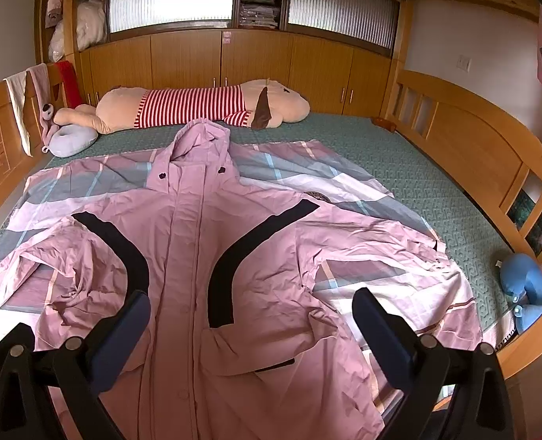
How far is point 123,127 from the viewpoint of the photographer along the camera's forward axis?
90.2cm

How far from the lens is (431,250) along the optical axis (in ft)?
1.698

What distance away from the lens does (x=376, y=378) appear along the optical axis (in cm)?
30.1

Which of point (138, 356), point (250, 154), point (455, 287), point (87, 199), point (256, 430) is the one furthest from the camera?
point (250, 154)

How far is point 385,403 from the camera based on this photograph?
10.45 inches

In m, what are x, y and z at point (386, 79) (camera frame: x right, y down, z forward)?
(0.749, -0.886, 1.234)

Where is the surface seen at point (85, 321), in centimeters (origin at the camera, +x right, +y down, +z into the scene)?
(-29.4, 16.4, 28.0)

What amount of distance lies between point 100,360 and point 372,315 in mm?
106

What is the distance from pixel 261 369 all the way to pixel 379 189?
662 millimetres

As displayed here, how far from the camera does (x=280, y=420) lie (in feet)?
0.775

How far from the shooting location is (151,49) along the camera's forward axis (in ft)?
2.953

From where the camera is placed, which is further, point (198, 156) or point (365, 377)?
point (198, 156)

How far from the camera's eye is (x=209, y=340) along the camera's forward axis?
0.324 meters

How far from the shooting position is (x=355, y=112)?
1.373 meters

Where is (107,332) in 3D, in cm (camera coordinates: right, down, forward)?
(-5.9, 4.1, 6.7)

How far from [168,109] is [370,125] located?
111.0cm

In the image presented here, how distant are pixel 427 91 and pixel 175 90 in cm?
129.3

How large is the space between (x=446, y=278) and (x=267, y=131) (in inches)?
34.49

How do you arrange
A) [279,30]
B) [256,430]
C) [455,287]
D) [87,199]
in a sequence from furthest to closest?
[279,30], [87,199], [455,287], [256,430]

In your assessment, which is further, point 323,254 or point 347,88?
point 347,88

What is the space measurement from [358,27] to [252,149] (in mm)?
1094

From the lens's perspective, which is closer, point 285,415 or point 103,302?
point 285,415

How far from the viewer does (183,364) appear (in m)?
0.294
